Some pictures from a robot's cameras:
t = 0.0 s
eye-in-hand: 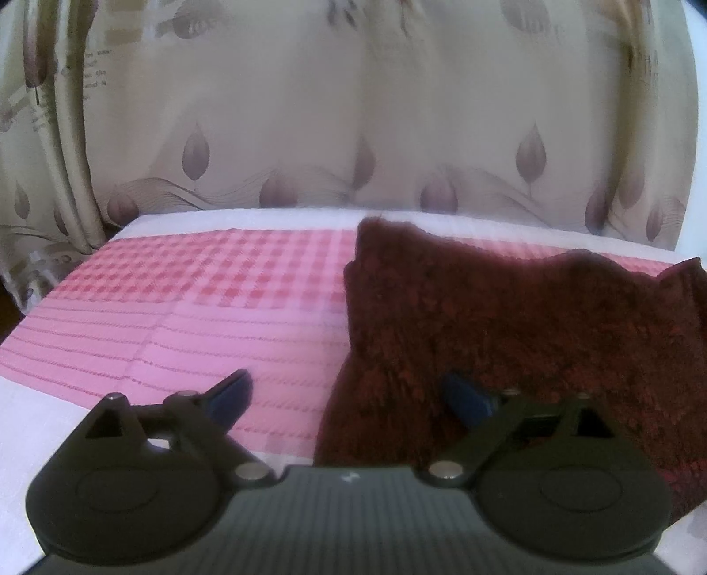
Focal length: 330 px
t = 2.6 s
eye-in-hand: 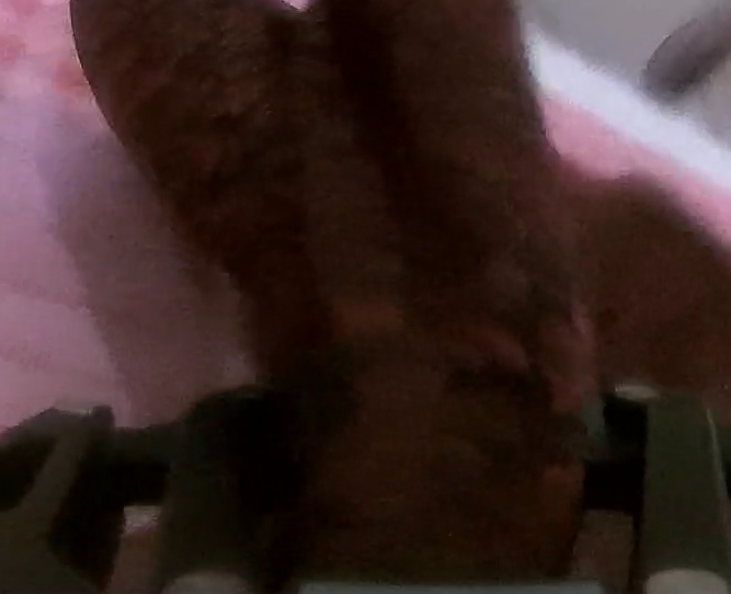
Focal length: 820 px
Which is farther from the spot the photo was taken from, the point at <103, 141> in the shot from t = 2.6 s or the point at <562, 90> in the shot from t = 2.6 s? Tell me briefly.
The point at <562, 90> in the shot from t = 2.6 s, it's more distant.

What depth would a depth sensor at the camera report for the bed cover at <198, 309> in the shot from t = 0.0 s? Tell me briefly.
It's roughly 280 mm from the lens.

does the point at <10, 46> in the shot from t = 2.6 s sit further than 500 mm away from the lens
no

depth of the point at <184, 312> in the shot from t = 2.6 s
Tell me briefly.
Estimated at 220 mm.

